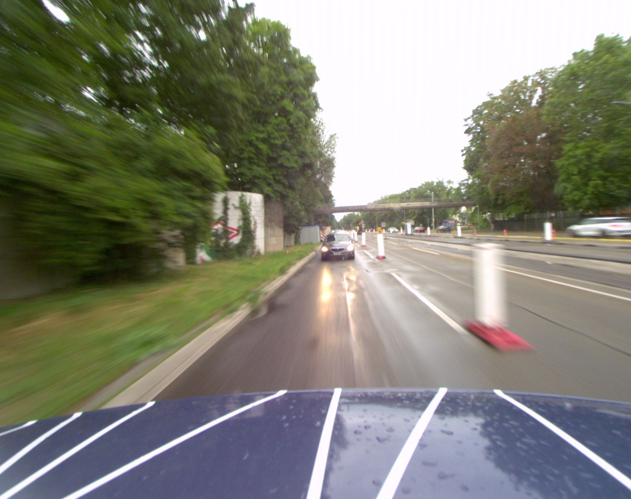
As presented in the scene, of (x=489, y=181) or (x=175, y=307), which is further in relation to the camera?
(x=489, y=181)

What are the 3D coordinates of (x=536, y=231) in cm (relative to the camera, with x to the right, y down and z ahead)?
(3002, -247, 3988)

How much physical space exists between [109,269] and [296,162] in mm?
16104

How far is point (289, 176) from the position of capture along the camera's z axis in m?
25.0

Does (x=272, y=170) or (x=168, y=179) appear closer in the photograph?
(x=168, y=179)

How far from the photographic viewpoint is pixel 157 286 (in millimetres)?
9750

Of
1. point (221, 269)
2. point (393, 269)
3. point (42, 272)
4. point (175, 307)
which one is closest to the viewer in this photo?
point (175, 307)

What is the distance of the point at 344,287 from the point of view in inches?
354

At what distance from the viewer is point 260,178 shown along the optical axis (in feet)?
73.0

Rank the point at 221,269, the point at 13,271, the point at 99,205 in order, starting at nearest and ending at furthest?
the point at 99,205, the point at 13,271, the point at 221,269

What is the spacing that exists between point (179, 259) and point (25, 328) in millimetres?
8116

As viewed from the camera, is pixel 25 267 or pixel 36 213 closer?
pixel 36 213

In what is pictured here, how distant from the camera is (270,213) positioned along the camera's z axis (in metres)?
24.8

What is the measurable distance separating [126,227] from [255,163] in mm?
15231

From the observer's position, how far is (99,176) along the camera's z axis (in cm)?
766

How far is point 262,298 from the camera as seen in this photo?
7.49m

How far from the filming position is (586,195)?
93.2ft

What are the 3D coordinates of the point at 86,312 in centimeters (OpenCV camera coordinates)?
(-400, 110, 592)

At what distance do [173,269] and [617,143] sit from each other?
37646 millimetres

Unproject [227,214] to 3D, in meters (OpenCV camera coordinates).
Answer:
(-5.27, -2.18, 19.47)

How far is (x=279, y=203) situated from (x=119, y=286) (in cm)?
1493

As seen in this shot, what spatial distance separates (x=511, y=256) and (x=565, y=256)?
2.06m

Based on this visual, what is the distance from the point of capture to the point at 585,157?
92.2 ft
